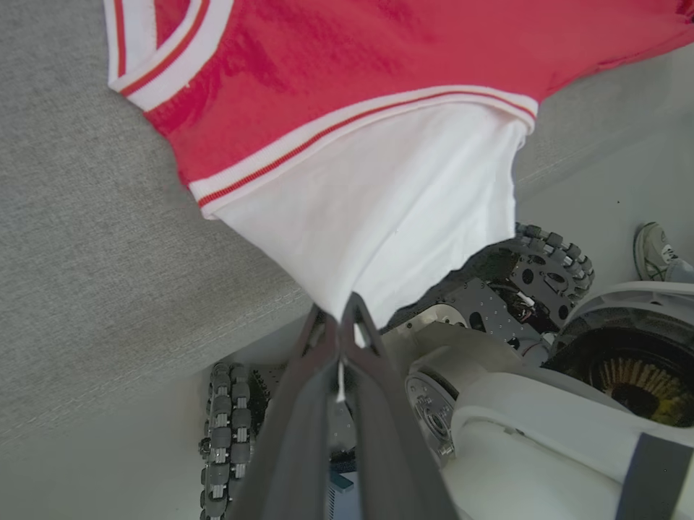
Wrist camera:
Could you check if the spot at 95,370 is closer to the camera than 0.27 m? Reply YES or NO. YES.
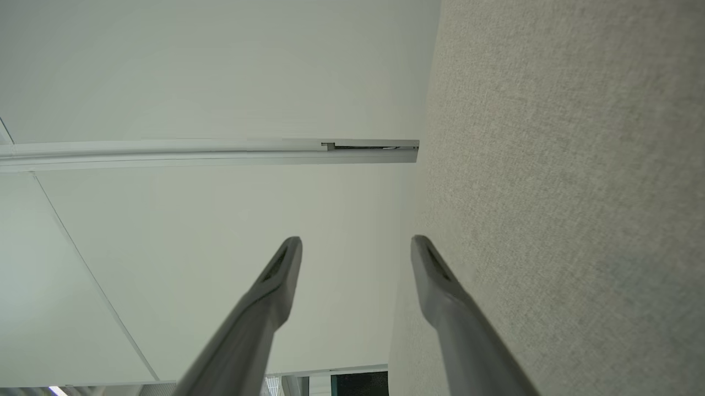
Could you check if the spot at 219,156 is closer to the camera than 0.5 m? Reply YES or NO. NO.
